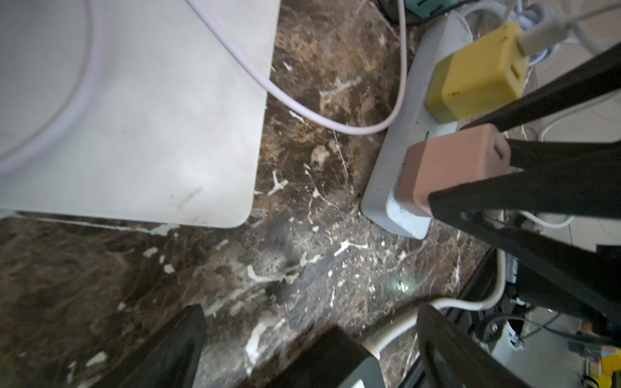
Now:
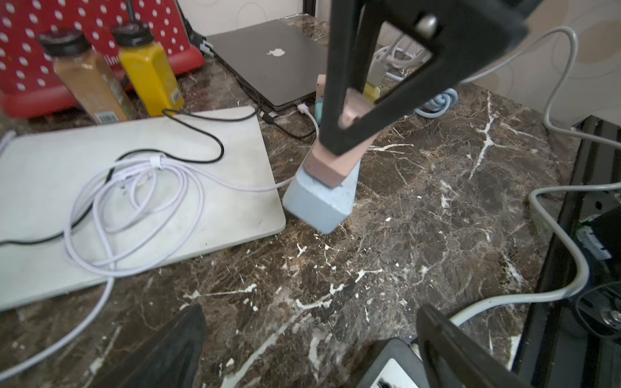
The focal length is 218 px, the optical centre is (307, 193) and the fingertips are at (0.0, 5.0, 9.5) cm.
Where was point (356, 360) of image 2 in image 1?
[303, 351]
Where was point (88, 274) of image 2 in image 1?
out of view
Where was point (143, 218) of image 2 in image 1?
out of view
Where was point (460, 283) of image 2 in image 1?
[422, 276]
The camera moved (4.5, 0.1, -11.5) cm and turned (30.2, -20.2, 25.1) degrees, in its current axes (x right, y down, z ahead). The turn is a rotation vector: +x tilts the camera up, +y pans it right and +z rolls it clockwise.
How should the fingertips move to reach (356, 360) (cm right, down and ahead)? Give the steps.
Same point in image 1: (303, 351)
Lens distortion: small
Without the rotation = (303, 351) rotated by (-30.2, 20.2, -25.1) degrees = (642, 706)
Parallax in y = 706 - 360 = 346 px
Pixels from centre = 706 - 193 = 513 px
Depth = (focal length × move down - pixels from centre × move ahead) / parallax = (218 × 0.1 - 513 × (-11.5)) / 346 = (21.8 - (-5899.5)) / 346 = 5921.3 / 346 = 17.1 cm
Right of the camera ≈ 3.8 cm
Down from the camera ≈ 12.3 cm
From the fingertips = (right, down, depth) - fingertips = (3.8, 12.3, 17.1) - (0.0, 5.0, 9.5) = (3.8, 7.3, 7.6) cm
Would the fingertips close on that exact spot? no
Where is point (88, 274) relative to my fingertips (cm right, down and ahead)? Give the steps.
Same point in image 1: out of view, so can't triangulate
Depth by eye ≈ 18.6 cm
Right of the camera ≈ -18.8 cm
Down from the camera ≈ 6.5 cm
From the fingertips = (right, down, depth) - fingertips = (-18.8, 6.5, 18.6) - (0.0, 5.0, 9.5) = (-18.8, 1.5, 9.1) cm
Would the fingertips close on that exact spot? no
